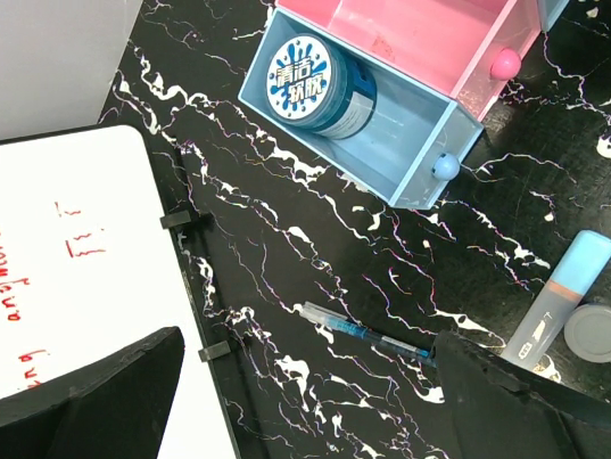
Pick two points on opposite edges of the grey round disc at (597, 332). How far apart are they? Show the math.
Real span ≈ 3.2 cm
Edges: (597, 305), (597, 362)
Span in the image = 362 − 305 = 57 px
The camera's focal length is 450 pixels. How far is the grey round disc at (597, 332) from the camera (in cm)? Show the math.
Depth = focal length × real span / span in the image = 450 × 3.2 / 57 = 25.3 cm
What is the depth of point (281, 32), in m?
0.342
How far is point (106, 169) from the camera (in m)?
0.473
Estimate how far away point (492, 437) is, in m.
0.103
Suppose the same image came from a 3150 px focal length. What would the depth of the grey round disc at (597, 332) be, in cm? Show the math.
Depth = focal length × real span / span in the image = 3150 × 3.2 / 57 = 176.8 cm
